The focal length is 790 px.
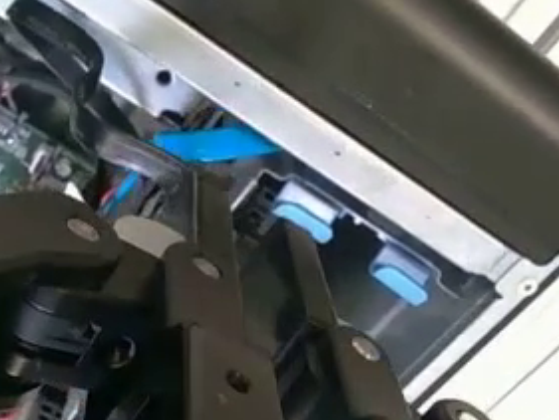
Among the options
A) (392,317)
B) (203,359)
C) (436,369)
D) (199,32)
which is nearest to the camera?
(203,359)

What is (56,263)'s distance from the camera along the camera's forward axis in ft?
0.338

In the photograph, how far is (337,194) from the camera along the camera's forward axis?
0.680ft

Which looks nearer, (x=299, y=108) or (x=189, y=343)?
(x=189, y=343)

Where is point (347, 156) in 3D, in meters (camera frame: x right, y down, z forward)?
(0.015, -0.012, 0.186)

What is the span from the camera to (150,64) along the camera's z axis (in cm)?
24.7

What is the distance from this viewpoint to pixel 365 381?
119mm

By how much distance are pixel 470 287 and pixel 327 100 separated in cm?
7.4

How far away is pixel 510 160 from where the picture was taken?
189 millimetres

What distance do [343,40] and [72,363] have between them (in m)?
0.099

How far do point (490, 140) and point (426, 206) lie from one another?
21mm

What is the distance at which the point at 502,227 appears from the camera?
0.196 meters

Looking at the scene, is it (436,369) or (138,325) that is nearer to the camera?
(138,325)

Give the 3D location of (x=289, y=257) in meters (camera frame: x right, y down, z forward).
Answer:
(0.002, 0.009, 0.150)

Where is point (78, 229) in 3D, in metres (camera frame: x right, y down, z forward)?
(-0.029, 0.003, 0.111)

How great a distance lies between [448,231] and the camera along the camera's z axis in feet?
0.646

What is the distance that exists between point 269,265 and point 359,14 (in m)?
0.059

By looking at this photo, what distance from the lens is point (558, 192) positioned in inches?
7.60

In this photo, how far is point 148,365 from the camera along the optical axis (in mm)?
104

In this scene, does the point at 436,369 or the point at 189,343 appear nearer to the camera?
the point at 189,343

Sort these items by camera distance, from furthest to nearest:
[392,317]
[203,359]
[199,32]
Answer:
1. [392,317]
2. [199,32]
3. [203,359]

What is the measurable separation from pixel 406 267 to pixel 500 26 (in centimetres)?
6.5
